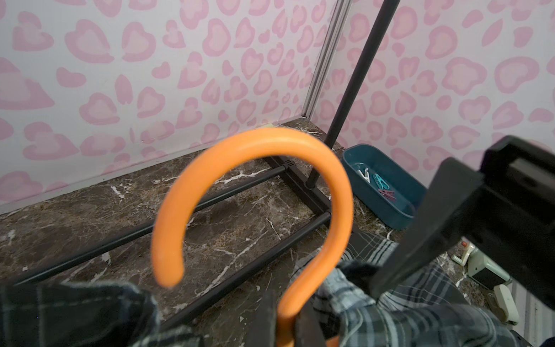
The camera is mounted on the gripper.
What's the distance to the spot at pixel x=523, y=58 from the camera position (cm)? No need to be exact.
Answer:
48 cm
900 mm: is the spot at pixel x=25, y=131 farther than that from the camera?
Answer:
Nope
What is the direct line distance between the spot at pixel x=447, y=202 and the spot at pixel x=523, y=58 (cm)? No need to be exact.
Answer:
62 cm
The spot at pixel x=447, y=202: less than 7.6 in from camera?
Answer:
Yep
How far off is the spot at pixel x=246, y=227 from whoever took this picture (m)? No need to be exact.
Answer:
0.49 m
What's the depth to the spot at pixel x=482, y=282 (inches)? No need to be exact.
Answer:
21 in
